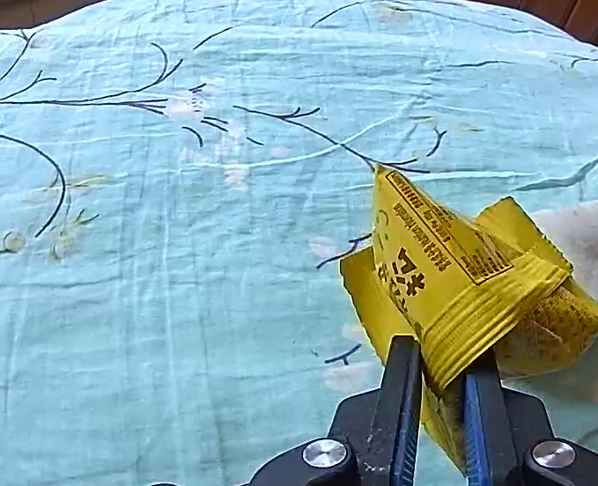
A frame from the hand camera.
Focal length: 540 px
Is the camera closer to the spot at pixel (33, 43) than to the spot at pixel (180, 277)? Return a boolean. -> false
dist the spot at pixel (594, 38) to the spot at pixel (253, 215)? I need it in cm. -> Best guess: 77.7 centimeters.
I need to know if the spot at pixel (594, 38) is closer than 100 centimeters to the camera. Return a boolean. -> true
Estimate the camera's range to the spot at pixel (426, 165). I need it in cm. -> It's roughly 24.8 centimeters from the lens.
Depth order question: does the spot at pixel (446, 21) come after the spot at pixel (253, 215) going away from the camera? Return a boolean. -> true
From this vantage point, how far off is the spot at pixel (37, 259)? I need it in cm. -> It's about 19.5 centimeters away.
